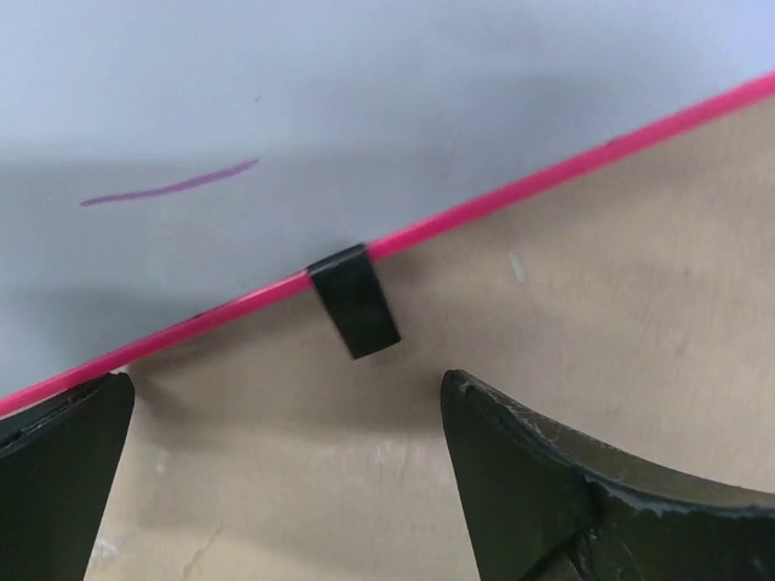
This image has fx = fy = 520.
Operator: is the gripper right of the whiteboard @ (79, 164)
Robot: Yes
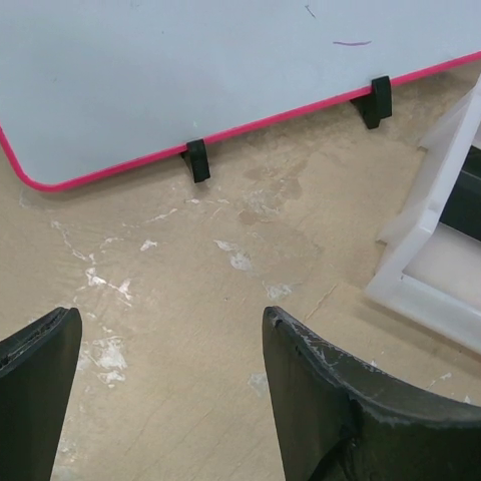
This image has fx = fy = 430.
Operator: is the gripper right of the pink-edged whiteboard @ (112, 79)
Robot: Yes
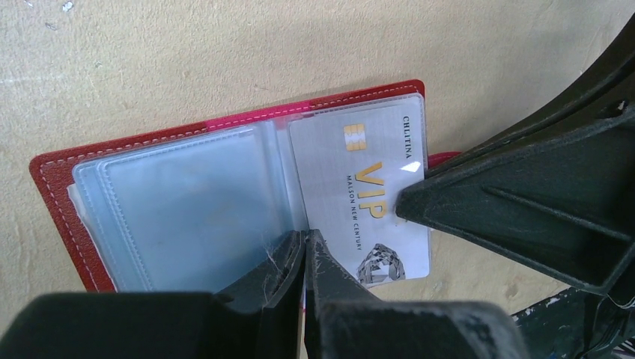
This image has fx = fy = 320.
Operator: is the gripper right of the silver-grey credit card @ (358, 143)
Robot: No
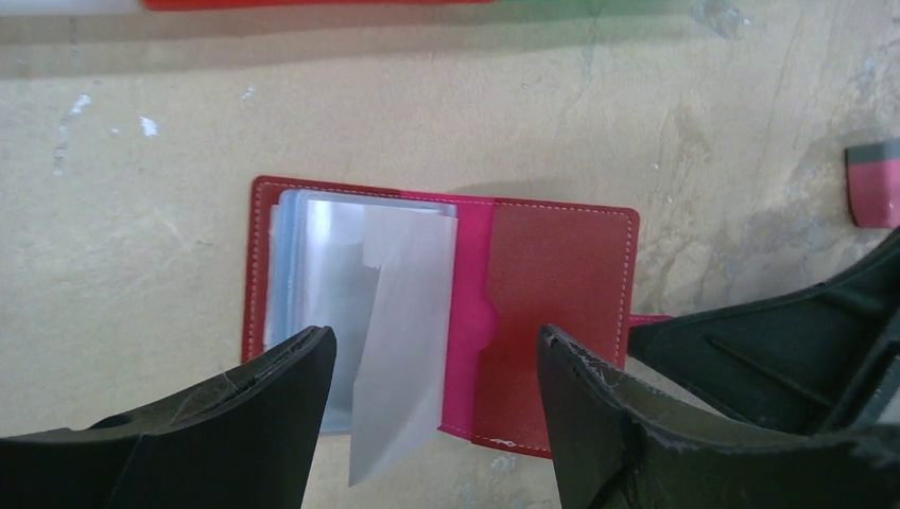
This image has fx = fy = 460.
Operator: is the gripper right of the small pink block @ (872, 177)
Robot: No
